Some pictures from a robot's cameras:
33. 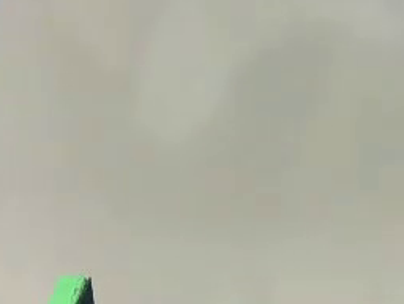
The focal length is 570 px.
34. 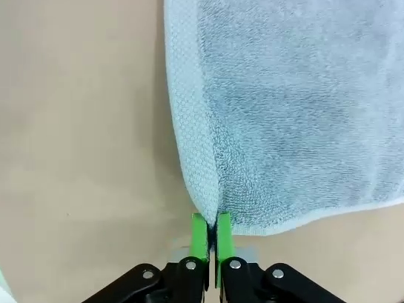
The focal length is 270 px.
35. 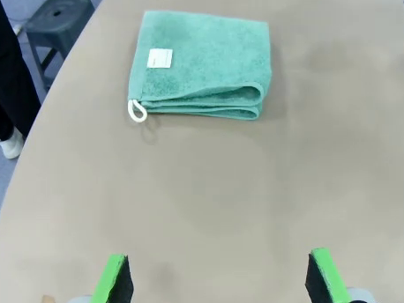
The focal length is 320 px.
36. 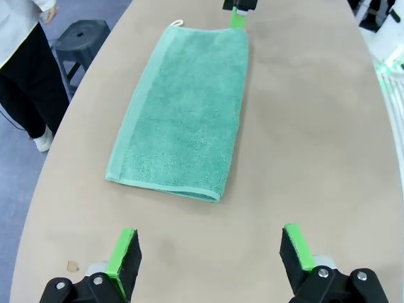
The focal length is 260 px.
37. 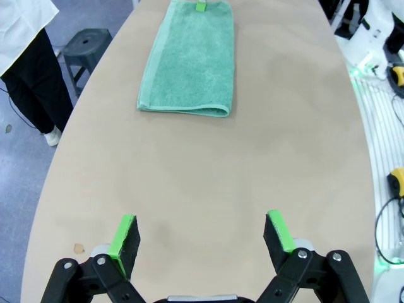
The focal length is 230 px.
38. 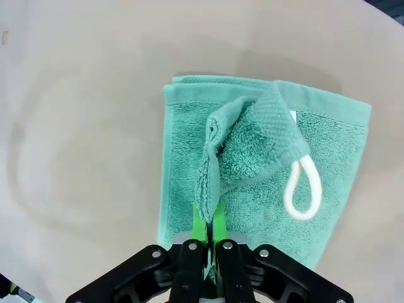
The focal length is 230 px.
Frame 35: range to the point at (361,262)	31.4 cm
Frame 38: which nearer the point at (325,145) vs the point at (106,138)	The point at (325,145)
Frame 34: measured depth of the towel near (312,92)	15.1 cm
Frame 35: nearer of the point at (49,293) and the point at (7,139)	The point at (49,293)
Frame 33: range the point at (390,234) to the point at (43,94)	29.5 cm
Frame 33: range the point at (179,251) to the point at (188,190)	4.8 cm
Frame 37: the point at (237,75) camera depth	44.3 cm
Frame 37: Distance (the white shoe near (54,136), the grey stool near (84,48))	58.8 cm
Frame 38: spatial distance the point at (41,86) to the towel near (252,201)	24.5 cm
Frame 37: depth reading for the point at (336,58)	49.8 cm
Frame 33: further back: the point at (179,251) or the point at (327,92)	The point at (327,92)
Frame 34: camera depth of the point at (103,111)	13.9 cm
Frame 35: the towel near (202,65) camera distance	41.5 cm
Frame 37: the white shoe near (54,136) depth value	127.1 cm
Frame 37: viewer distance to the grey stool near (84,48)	111.9 cm
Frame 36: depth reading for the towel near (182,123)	39.3 cm
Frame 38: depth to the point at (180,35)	17.6 cm
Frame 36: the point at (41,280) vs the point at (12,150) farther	The point at (12,150)
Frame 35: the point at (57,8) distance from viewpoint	124.4 cm
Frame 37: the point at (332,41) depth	53.1 cm
